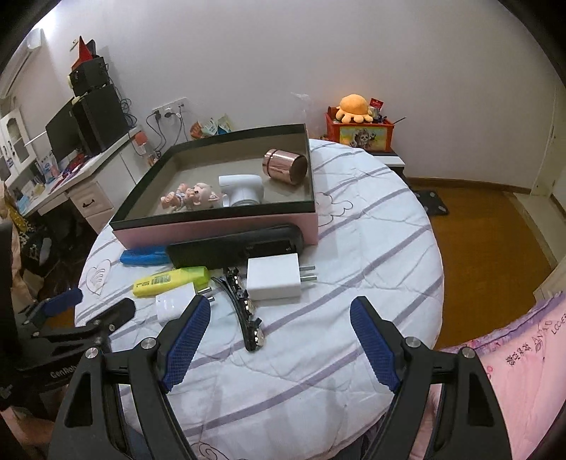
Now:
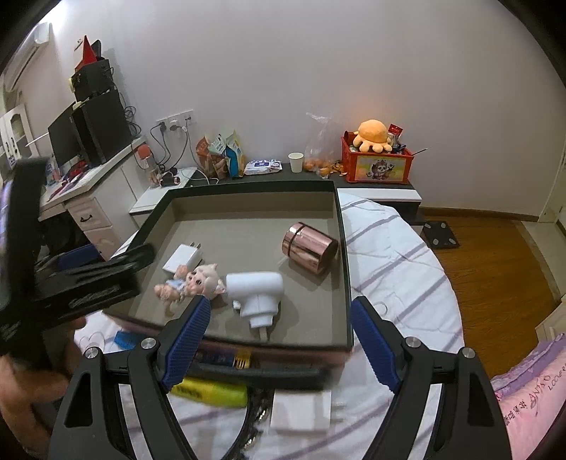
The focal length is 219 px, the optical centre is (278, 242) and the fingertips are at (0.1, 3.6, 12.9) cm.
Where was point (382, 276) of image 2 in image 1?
[347, 184]
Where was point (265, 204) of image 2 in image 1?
[249, 148]
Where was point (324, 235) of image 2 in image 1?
[294, 153]
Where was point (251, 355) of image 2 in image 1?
[234, 225]
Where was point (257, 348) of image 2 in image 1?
[240, 217]
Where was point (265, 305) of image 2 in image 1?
[248, 194]
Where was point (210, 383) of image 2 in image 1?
[201, 267]
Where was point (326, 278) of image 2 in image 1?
[299, 188]
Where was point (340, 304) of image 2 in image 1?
[309, 196]
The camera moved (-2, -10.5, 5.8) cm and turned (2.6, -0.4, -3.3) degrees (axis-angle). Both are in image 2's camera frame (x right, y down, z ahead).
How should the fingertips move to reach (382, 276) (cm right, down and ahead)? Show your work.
Match in image 1: (347, 184)
Lens distortion: too large to triangulate
Depth ≈ 24.6 cm
Right of the camera ≈ 12.7 cm
Down from the camera ≈ 4.2 cm
From the fingertips = (right, down, depth) − fingertips = (12.7, 4.2, 24.6) − (0.1, 3.6, 12.9) = (12.6, 0.6, 11.7) cm
Between the fingers? no
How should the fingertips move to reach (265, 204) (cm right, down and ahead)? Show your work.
Match in image 1: (249, 148)
Lens distortion: too large to triangulate
Depth ≈ 34.0 cm
Right of the camera ≈ -2.2 cm
Down from the camera ≈ -6.0 cm
From the fingertips = (right, down, depth) − fingertips = (-2.2, -6.0, 34.0) − (0.1, 3.6, 12.9) = (-2.3, -9.6, 21.1) cm
Between the fingers? no
